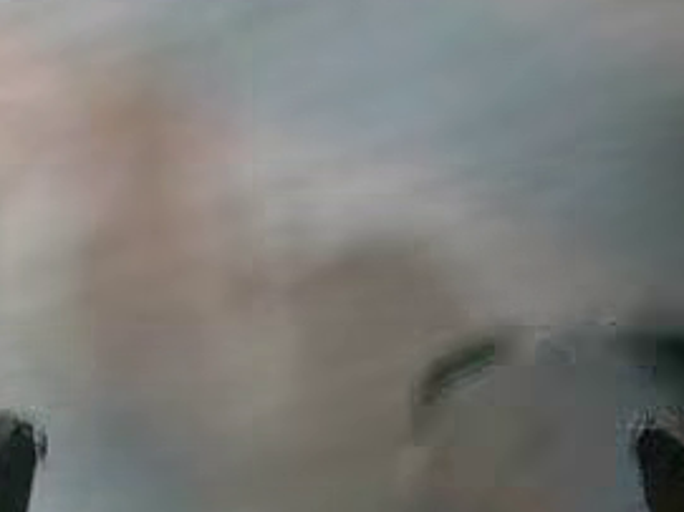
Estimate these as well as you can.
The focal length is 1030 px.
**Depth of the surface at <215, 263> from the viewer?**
52.3 cm.

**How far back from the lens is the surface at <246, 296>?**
52.1 cm.

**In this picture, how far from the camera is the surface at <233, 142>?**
53.1 cm.

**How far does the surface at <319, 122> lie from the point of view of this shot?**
53.5 cm.

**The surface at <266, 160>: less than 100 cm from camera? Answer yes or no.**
Yes.

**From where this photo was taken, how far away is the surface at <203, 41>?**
53.7 cm.

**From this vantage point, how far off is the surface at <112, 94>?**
53.2 cm.

